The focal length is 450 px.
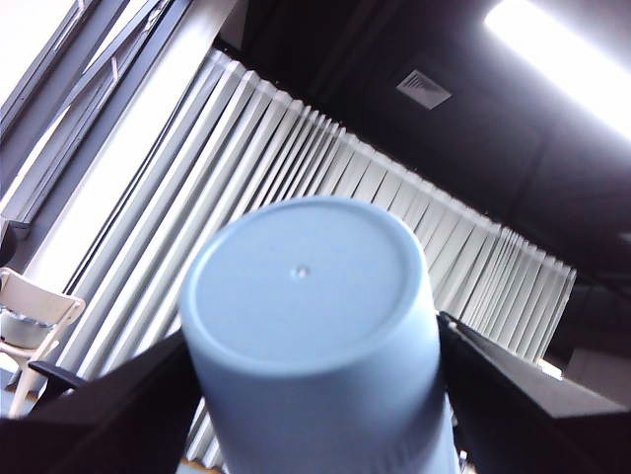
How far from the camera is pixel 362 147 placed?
3579 millimetres

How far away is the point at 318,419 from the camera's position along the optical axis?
0.284 feet

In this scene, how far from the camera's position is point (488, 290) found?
387.7cm

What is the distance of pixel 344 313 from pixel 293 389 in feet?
0.059

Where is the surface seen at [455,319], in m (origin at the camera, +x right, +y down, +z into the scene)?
(0.037, 0.023, 0.125)

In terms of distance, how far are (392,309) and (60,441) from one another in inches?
2.39

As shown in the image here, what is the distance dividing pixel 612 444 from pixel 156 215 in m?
3.374

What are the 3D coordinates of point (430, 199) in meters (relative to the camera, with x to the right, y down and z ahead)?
(0.896, -0.314, 3.729)

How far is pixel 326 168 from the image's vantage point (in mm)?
3492

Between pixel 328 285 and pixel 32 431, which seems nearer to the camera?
pixel 32 431

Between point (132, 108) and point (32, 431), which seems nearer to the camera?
point (32, 431)

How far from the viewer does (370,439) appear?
0.091m

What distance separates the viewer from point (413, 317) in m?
0.090

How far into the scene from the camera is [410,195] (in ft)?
12.071

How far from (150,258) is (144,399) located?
10.852 feet

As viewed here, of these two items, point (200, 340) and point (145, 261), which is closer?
point (200, 340)

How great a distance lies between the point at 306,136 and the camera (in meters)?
3.472

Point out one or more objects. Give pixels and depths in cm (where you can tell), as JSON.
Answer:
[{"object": "pale blue cup", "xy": [311, 325], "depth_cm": 9.0}, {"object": "strip light", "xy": [562, 50]}]
